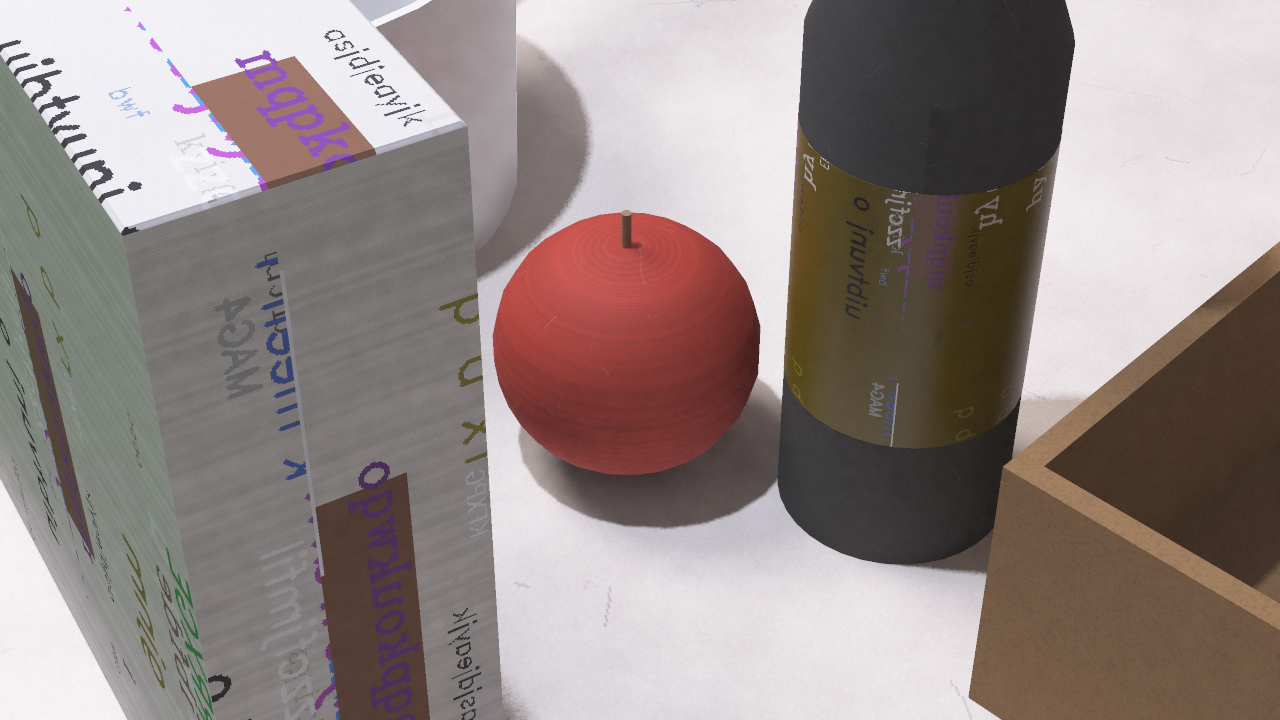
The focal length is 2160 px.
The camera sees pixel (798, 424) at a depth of 0.538 metres.
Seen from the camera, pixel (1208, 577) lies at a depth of 0.440 metres.
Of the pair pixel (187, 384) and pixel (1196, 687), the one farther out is pixel (1196, 687).
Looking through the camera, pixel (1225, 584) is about 0.438 metres away.
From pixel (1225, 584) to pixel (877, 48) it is 0.132 metres.
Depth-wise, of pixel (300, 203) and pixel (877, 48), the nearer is pixel (300, 203).
